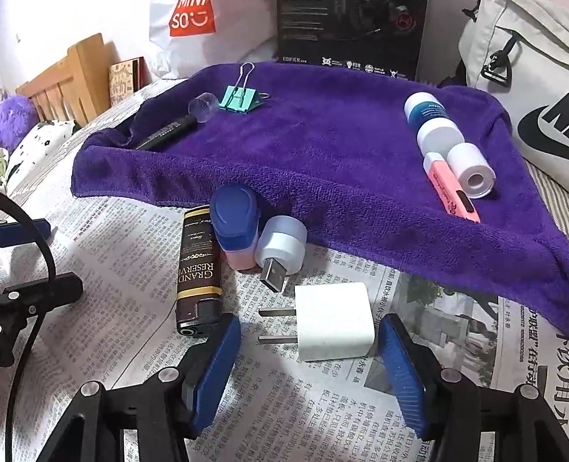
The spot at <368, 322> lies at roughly 9.6 cm from the camera.
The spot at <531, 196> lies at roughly 12.2 cm from the camera.
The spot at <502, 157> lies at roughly 16.5 cm from the camera.
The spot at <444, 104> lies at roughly 22.8 cm from the camera.
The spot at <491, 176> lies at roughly 14.7 cm from the camera.
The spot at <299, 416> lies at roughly 9.3 cm from the camera.
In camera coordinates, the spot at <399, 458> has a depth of 7.5 cm.
